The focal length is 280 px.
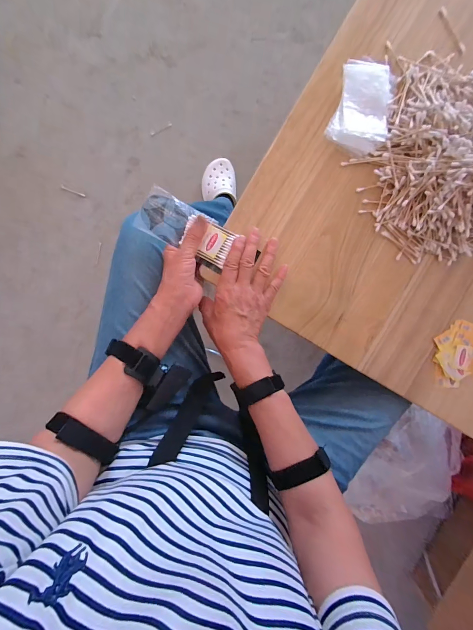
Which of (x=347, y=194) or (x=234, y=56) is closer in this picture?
(x=347, y=194)

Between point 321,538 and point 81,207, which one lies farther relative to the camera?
point 81,207

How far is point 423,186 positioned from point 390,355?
0.25m

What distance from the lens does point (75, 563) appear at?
0.585ft

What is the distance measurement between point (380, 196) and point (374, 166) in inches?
1.78

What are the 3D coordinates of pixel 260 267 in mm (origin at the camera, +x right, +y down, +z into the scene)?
(34, -68, 408)

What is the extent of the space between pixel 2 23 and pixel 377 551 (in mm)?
2128

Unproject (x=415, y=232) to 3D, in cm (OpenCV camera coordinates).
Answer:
(27.4, -12.6, 43.5)

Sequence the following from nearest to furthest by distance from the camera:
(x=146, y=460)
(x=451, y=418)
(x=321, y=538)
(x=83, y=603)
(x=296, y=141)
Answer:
(x=83, y=603) → (x=321, y=538) → (x=146, y=460) → (x=296, y=141) → (x=451, y=418)

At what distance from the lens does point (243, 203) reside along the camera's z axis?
423 millimetres

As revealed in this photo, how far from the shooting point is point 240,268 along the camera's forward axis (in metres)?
0.41

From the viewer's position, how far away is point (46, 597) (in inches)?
6.15

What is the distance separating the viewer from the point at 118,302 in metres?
0.42

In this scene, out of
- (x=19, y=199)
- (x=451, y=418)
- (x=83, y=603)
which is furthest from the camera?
(x=19, y=199)

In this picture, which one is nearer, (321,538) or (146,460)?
(321,538)

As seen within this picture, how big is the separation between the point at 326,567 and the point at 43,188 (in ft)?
3.45

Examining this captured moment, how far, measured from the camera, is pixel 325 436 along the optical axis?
45.9cm

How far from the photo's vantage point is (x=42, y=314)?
0.85m

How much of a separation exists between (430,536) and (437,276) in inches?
43.56

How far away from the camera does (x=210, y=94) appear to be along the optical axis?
874mm

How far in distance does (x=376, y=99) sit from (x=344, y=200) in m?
0.15

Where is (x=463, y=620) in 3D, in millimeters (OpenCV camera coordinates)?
(667, 899, 833)

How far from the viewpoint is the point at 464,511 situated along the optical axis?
975mm
